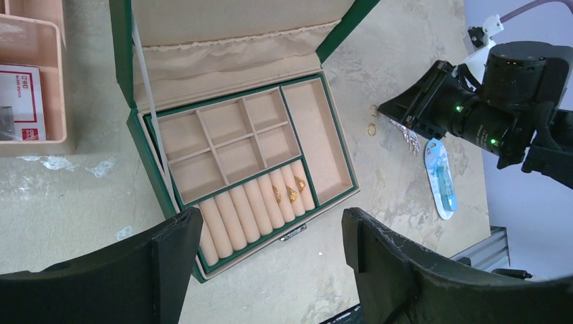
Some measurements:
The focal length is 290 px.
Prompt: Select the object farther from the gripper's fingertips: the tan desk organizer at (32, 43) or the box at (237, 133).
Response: The tan desk organizer.

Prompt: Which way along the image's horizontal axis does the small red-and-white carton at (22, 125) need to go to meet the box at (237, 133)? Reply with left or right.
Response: Right.

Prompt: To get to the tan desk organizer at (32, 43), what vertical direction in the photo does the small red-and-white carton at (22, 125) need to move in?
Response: Up.

